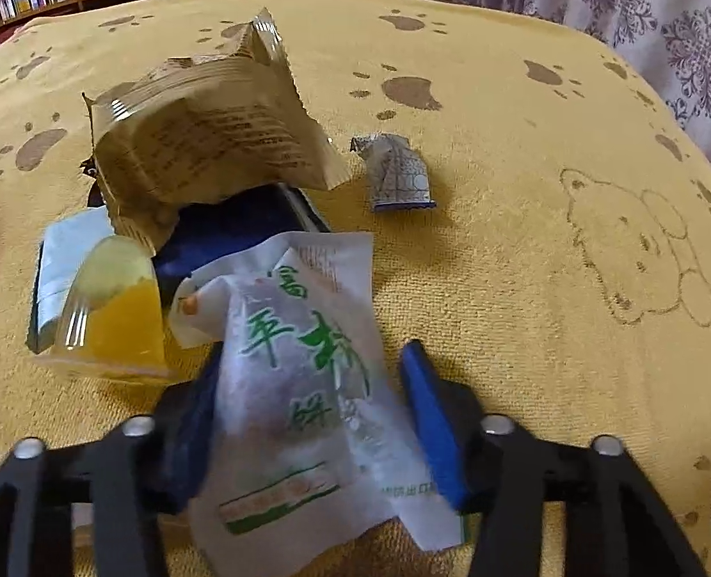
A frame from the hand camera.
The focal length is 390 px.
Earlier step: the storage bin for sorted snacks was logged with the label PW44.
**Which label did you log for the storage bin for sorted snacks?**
The storage bin was logged with the label PW44.

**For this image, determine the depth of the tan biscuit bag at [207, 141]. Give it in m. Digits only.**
0.108

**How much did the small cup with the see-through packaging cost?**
Can't tell from the photo.

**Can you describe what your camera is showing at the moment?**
Several packaged items, including brown, white and blue packets and a small cup with orange contents, lie on a yellow cloth with brown paw prints, with your gripper's jaws in the foreground.

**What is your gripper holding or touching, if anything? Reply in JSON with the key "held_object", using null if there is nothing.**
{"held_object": "white packet with green Chinese characters"}

